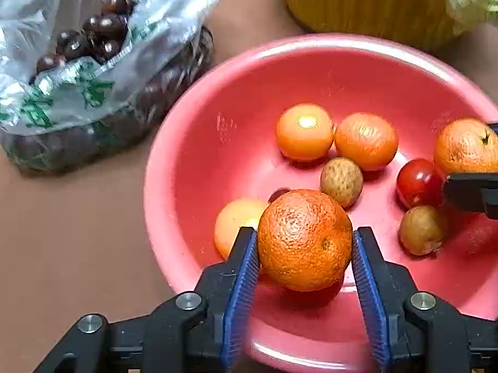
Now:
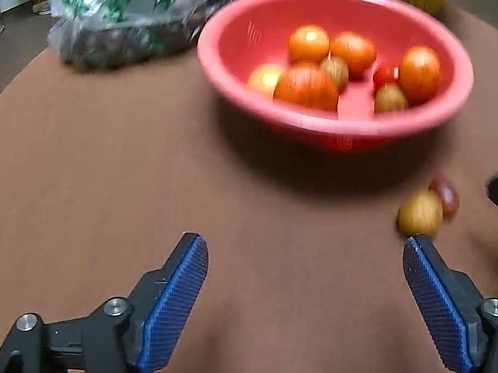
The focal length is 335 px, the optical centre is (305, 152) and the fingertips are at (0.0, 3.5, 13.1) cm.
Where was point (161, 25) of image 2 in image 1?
[104, 117]
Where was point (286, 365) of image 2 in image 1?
out of view
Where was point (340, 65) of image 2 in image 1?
[349, 170]
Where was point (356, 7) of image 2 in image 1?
[367, 66]
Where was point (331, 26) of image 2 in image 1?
[334, 98]
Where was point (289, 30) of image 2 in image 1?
[275, 111]
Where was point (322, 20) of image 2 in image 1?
[320, 90]
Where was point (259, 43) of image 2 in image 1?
[234, 139]
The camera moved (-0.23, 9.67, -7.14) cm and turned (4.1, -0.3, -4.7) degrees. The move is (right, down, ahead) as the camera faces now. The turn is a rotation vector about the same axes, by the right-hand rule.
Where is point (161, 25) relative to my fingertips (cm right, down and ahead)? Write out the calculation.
In image 1: (104, 117)
Lens distortion: too large to triangulate
Estimated depth: about 27.4 cm
Right of the camera: about -13.3 cm
Down from the camera: about -11.8 cm
From the fingertips = (right, down, depth) - fingertips = (-13.3, -11.8, 27.4) - (0.0, 3.5, 13.1) = (-13.3, -15.3, 14.3) cm
If I closed now, would that point be between the fingertips? no
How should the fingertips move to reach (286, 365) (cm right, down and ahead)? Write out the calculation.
In image 1: out of view, so can't triangulate
Estimated depth: about 13.7 cm
Right of the camera: about -0.9 cm
Down from the camera: about 10.2 cm
From the fingertips = (right, down, depth) - fingertips = (-0.9, 10.2, 13.7) - (0.0, 3.5, 13.1) = (-0.9, 6.7, 0.6) cm
If I closed now, would that point be between the fingertips? no
